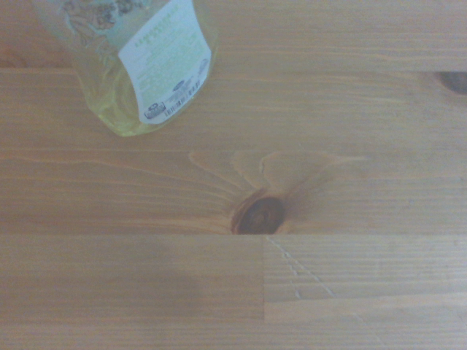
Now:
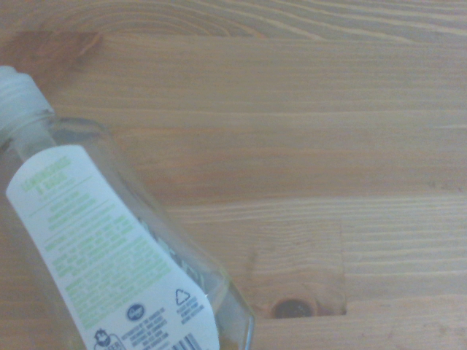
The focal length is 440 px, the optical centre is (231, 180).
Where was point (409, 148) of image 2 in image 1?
out of view
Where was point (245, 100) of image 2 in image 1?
out of view
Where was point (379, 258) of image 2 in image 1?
out of view
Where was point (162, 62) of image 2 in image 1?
out of view
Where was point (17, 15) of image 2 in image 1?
out of view
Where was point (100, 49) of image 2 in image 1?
out of view
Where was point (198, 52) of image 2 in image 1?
out of view
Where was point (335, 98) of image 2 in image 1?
out of view
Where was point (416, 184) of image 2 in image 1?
out of view
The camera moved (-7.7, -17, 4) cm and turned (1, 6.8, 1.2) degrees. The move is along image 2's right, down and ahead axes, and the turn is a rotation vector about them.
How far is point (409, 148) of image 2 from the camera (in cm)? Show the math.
Same point in image 1: out of view, so can't triangulate
Depth ≈ 23.3 cm
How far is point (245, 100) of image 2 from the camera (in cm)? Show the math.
Same point in image 1: out of view, so can't triangulate
Depth ≈ 22.3 cm
